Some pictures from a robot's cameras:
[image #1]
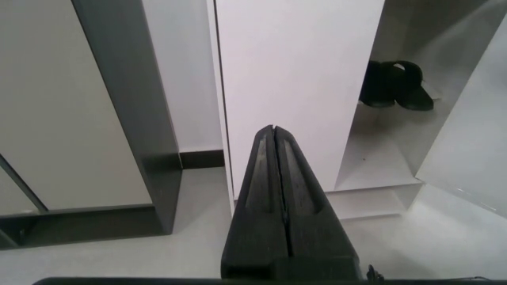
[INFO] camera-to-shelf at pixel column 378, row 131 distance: 79.4 cm.
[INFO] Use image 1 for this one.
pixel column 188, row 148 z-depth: 84.2 cm.
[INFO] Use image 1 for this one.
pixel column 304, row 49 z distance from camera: 40.0 cm.
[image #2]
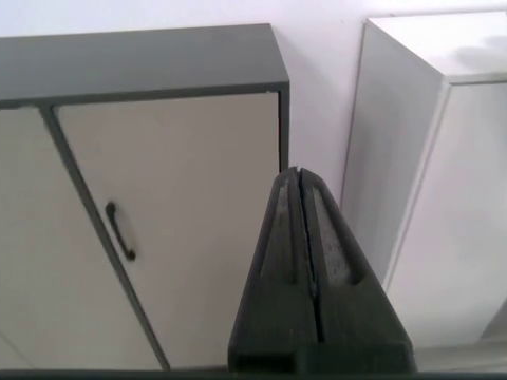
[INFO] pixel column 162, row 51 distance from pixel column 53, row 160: 17.4 cm.
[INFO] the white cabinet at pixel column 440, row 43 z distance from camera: 42.5 cm.
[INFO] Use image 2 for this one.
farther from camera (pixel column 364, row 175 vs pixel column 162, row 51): Pixel column 364, row 175.
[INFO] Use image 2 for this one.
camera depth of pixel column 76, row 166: 38.9 cm.
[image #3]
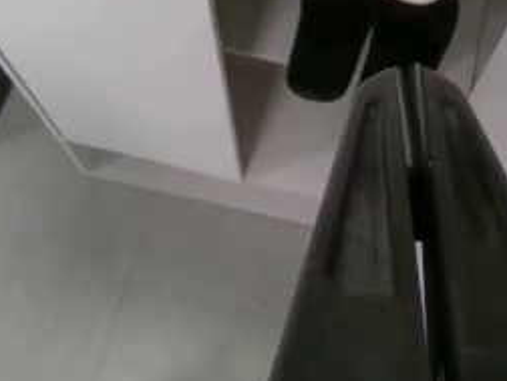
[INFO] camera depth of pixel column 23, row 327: 105.4 cm.
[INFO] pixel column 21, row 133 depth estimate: 115.3 cm.
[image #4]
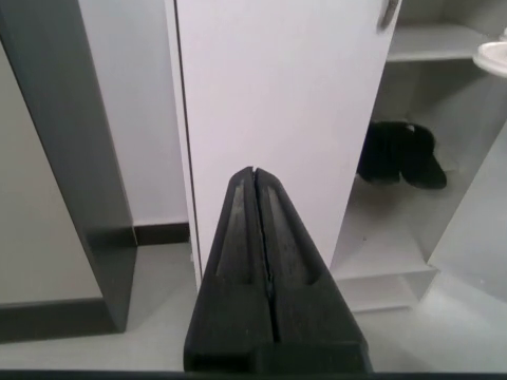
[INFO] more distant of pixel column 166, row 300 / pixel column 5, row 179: Pixel column 166, row 300.
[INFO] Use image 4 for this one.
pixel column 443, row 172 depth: 62.0 cm.
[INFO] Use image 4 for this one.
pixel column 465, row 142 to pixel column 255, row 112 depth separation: 19.5 cm.
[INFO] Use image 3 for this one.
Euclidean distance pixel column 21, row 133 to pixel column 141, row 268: 31.3 cm.
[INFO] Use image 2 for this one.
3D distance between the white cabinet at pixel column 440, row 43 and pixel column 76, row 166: 45.4 cm.
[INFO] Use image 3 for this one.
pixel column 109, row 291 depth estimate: 105.9 cm.
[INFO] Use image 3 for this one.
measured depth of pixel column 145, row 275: 106.1 cm.
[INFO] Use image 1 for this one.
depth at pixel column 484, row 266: 64.6 cm.
